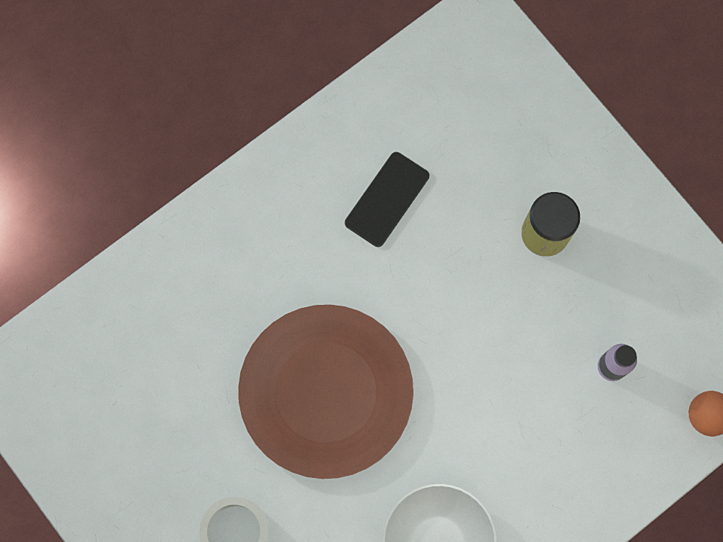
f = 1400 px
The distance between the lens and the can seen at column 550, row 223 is 2.0 m.
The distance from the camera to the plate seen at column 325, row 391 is 2.1 m.
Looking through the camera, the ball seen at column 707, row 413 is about 2.0 m away.
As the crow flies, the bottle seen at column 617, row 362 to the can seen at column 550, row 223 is 0.2 m.
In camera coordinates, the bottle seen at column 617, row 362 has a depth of 2.0 m.
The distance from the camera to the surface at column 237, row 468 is 2.1 m.
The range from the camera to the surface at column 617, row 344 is 2.0 m.
